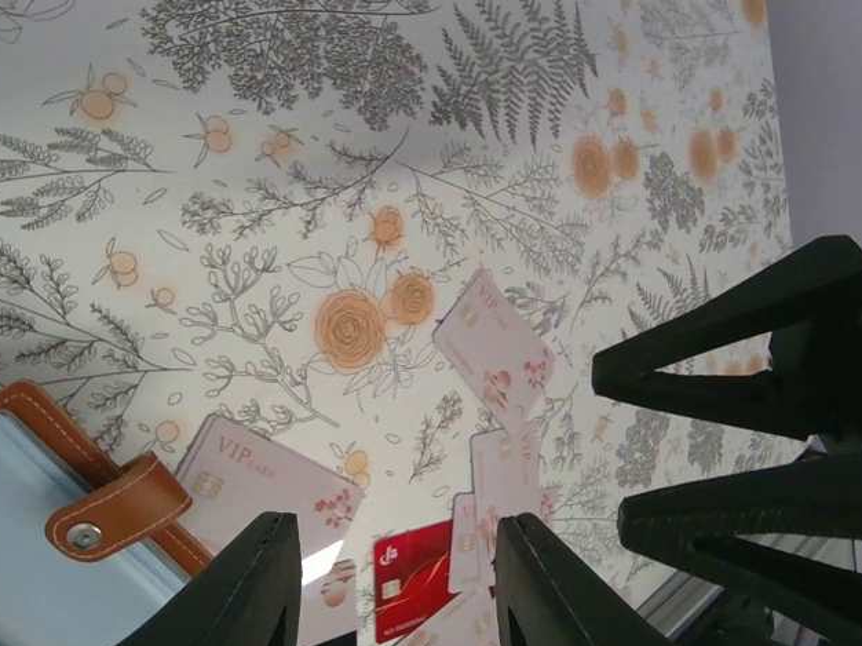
<question>If the left half of the photo were blacked out, could you still see the shiny metal snap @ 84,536?
Options: yes | no</question>
<answer>no</answer>
<question>If this image were shown on a transparent display and viewed from its front, is the red card @ 413,595 to the left or right of the shiny metal snap?
Options: left | right</question>
<answer>right</answer>
<question>Suppose a radar at the camera lens pinged once. Would the echo off the shiny metal snap arrive before the echo off the red card @ 413,595?
Options: no | yes</question>
<answer>yes</answer>
<question>Under the rule 'ignore the shiny metal snap unless it is the farther of it and the red card @ 413,595 from the lens', is the shiny metal snap ignored?
Options: no | yes</question>
<answer>yes</answer>
